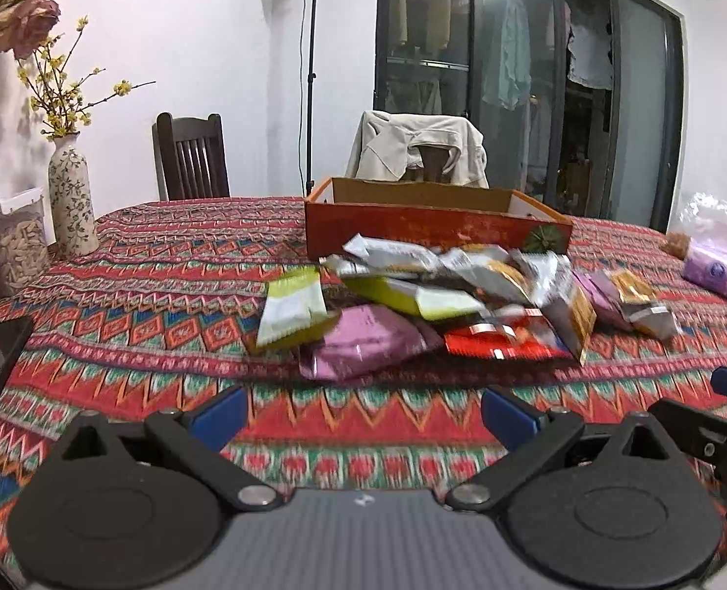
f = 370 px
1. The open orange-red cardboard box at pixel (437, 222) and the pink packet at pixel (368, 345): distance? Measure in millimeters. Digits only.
215
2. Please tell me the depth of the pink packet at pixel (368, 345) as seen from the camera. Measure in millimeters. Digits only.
233
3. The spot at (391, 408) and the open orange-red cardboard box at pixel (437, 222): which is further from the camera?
open orange-red cardboard box at pixel (437, 222)
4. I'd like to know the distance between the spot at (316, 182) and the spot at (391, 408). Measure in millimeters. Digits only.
1882
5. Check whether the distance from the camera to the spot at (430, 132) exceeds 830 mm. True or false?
true
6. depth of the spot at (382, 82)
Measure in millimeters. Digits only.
1818
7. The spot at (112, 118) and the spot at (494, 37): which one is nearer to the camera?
spot at (112, 118)
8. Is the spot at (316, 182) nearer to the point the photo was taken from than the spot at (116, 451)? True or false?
false
